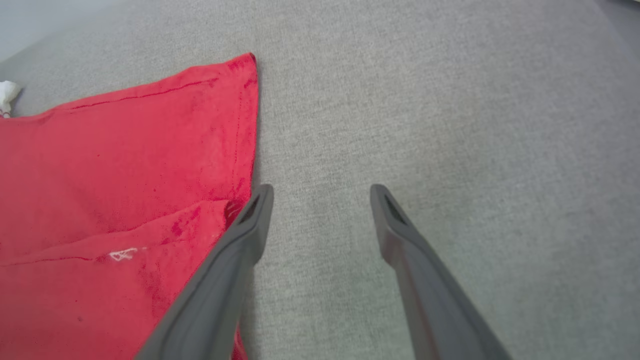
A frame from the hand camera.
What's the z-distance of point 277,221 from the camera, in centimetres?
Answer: ~15.4 centimetres
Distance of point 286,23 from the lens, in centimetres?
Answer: ~19.9 centimetres
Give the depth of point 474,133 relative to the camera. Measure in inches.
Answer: ~5.8 inches
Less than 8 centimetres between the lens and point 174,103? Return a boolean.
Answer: false
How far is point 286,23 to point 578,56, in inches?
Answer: ~8.1 inches
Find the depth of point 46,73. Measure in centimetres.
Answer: ~26.8 centimetres
